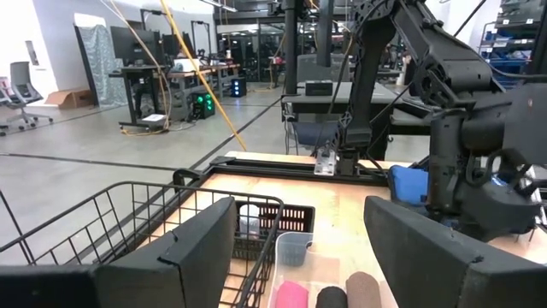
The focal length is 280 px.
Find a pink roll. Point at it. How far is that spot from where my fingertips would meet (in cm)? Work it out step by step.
Where the fingertips would meet: pixel (301, 205), depth ~ 11.0 cm
Pink roll: pixel (289, 295), depth ~ 32.4 cm
Forward = object depth - fingertip depth = 32.4 - 11.0 = 21.4 cm
Right of the fingertips ~ 0.6 cm
Down from the fingertips ~ 14.4 cm
Total distance = sqrt(forward**2 + right**2 + down**2) = sqrt(21.4**2 + 0.6**2 + 14.4**2) = 25.8 cm
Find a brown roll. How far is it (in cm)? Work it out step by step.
Pixel: (361, 283)
Edges: (346, 290), (379, 290)
Size in pixels = 379 - 346 = 33 px
Actual size ~ 3.8 cm
Distance from the camera = focal length * actual size / size in pixels = 280 * 3.8 / 33 = 32.2 cm
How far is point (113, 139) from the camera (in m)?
3.74
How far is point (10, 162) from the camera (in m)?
3.04
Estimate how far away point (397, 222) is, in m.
0.08
